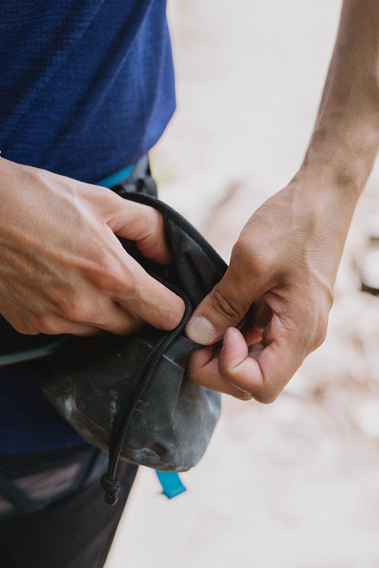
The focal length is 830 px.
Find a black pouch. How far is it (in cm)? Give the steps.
Pixel: (145, 369)
Endpoints: (110, 504), (181, 217)
Size in the image = sqrt((181 - 110)^2 + (504 - 217)^2) = 296 px
Real size ≈ 19.0 cm
Distance = focal length * real size / size in the image = 830 * 19.0 / 296 = 53.3 cm
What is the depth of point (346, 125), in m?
0.54
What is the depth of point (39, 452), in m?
0.60
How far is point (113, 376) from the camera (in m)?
0.53
